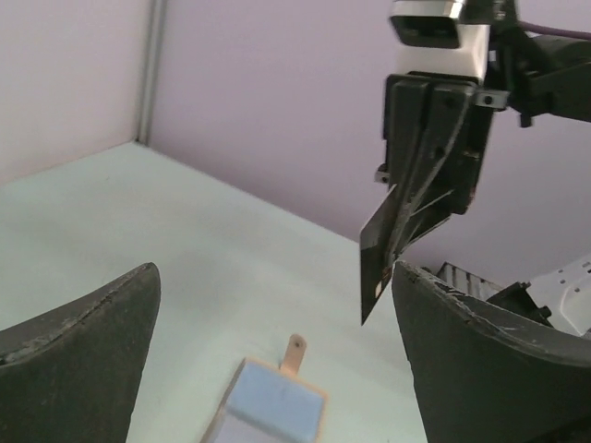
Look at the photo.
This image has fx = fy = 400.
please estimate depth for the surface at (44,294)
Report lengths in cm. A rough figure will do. 45 centimeters
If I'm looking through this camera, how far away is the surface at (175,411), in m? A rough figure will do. 0.39 meters
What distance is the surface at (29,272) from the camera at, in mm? 469 millimeters
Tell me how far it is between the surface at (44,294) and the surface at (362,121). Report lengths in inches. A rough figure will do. 23 inches
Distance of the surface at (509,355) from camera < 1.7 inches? No
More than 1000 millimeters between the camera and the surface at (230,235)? No
